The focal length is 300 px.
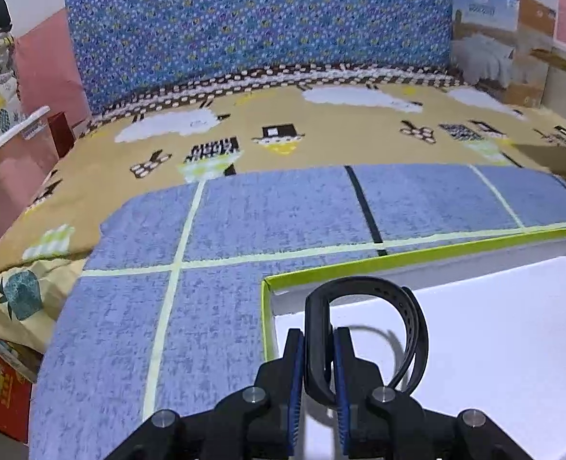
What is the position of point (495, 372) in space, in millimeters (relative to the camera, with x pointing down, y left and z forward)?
(80, -121, 122)

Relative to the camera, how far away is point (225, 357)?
0.515ft

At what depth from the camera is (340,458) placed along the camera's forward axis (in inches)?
4.17

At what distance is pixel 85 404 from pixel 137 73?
50.16 inches

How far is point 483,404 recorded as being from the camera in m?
0.110

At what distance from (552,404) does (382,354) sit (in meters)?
0.118

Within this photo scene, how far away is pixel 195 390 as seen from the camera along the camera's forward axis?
141 millimetres

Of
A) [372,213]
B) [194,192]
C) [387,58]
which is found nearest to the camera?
[372,213]

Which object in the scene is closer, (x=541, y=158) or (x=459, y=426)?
(x=459, y=426)

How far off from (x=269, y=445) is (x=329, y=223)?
19.4 cm

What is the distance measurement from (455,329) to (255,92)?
914 mm

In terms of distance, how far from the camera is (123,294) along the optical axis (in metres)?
0.199

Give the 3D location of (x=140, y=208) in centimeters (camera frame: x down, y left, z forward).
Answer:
(-2.6, 15.2, 28.8)

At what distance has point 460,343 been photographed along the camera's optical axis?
0.142 m

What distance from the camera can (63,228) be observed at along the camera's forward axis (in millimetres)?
393

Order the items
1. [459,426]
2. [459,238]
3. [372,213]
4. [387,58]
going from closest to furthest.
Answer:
[459,426] → [459,238] → [372,213] → [387,58]

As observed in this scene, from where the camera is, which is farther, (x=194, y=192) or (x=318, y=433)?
(x=194, y=192)

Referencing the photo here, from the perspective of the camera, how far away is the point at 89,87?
3.249 feet

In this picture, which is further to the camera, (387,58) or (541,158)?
(387,58)

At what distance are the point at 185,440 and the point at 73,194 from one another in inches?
23.60

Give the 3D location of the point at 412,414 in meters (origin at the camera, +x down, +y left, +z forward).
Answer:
(0.046, -0.032, 0.058)

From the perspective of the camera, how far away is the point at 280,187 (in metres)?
0.286

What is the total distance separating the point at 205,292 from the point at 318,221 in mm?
106
